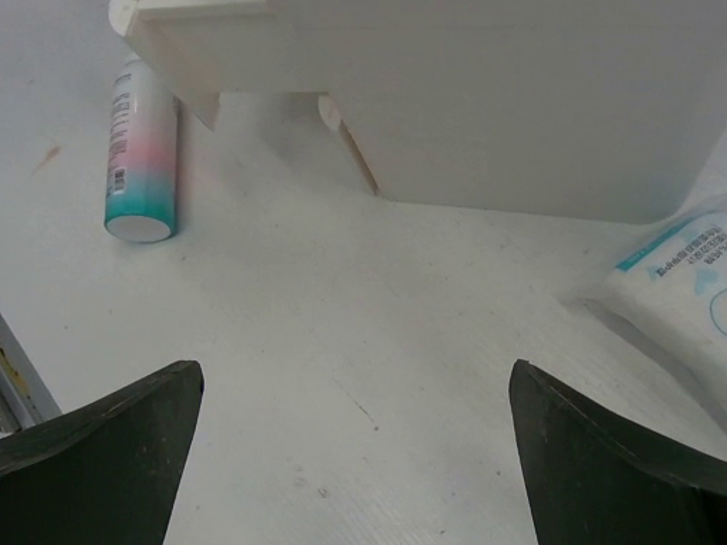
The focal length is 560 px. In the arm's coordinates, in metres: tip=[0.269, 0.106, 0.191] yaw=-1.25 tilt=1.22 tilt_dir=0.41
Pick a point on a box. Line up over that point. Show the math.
Box: at (534, 81)
Spot straight below the gripper: (440, 442)
Gap right in the picture ≈ 0.058 m
Gap up in the picture ≈ 0.121 m
Picture right, in the arm's axes = (cos(yaw), sin(yaw)) = (cos(-1.25), sin(-1.25)) = (0.315, -0.949)
Picture up, in the arm's axes = (-sin(yaw), cos(yaw)) = (0.949, 0.315)
Move = gap right × picture right + gap up × picture up = 0.058 × (0.315, -0.949) + 0.121 × (0.949, 0.315) = (0.133, -0.017) m
Target = tip + move = (0.269, 0.106) + (0.133, -0.017) = (0.402, 0.089) m
Distance to move = √(0.133² + (-0.017)²) = 0.134 m
Lined up before moving (within 0.02 m)? 0.134 ≥ 0.02, so no
